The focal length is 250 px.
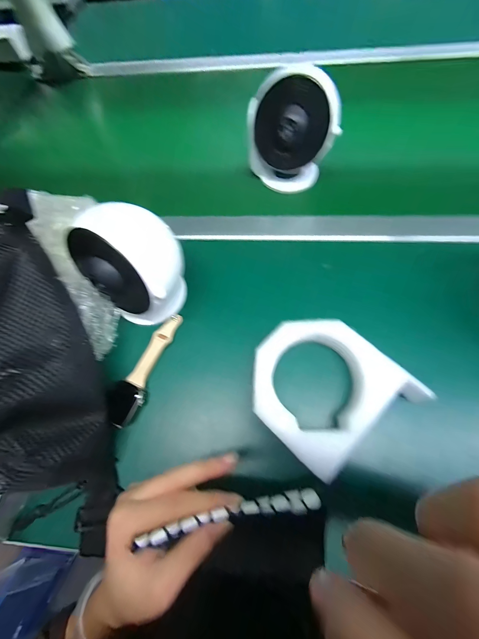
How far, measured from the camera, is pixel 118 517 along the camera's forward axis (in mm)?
161

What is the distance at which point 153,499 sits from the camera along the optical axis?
0.168 m

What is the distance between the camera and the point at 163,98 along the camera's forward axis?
744 mm

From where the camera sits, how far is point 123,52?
735mm

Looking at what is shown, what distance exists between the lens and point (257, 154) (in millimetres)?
357

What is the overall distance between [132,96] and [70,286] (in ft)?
2.335

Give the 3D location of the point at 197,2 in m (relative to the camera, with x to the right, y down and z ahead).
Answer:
(-0.126, -0.953, 0.761)

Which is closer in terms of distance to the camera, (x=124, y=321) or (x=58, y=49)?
(x=124, y=321)

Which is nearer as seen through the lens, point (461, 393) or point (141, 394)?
point (141, 394)

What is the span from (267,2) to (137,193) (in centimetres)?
74.1

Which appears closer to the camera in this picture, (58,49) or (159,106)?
(58,49)

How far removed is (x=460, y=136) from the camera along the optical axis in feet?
2.611

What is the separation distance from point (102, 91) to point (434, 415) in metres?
0.977

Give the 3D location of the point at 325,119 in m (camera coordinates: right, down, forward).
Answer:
(0.103, -0.240, 0.305)

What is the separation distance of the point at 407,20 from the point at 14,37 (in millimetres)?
1103

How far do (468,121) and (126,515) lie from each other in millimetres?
1231

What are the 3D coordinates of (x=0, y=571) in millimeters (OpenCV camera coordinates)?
(-660, 695, 698)

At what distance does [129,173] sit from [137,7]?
1.398 ft

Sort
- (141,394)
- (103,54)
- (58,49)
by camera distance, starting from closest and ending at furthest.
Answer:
(141,394) < (58,49) < (103,54)

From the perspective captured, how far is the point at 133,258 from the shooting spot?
0.213 m

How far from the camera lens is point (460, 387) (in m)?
0.362

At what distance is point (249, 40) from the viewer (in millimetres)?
874

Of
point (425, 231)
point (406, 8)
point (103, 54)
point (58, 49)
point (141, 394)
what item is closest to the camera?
point (141, 394)
